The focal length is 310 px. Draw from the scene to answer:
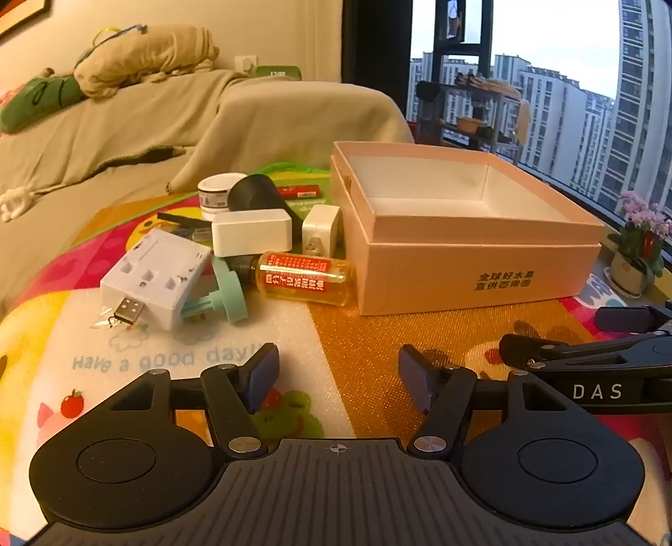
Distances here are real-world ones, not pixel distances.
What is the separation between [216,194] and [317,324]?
0.17 m

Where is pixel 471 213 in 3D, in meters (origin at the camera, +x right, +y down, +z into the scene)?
(0.157, -0.074, 0.336)

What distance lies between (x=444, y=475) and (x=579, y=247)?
0.22 meters

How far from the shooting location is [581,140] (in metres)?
1.57

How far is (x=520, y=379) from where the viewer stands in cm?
8.1

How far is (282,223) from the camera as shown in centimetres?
20.1

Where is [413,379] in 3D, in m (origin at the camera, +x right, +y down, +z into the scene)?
(0.032, 0.043, 0.125)

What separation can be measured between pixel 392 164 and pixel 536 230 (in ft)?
0.68

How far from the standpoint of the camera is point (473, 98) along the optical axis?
208.0 centimetres

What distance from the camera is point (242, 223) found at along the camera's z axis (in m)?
0.20

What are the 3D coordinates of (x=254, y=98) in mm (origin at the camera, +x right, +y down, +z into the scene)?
(-110, -240, 365)

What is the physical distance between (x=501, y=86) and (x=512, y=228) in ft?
6.96

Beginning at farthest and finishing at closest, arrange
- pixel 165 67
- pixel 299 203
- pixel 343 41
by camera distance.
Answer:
pixel 165 67 → pixel 343 41 → pixel 299 203

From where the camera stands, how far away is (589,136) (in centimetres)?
150.5

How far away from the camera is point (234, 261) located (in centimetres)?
20.1

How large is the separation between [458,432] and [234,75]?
1.07 metres

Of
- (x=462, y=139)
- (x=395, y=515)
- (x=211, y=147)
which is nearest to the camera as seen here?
(x=395, y=515)

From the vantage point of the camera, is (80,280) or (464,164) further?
(464,164)

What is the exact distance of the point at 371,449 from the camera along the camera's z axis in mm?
60

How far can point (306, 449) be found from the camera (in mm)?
61

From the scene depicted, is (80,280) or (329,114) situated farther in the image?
(329,114)

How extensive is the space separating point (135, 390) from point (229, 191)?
235 millimetres

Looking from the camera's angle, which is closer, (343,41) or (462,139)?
(343,41)
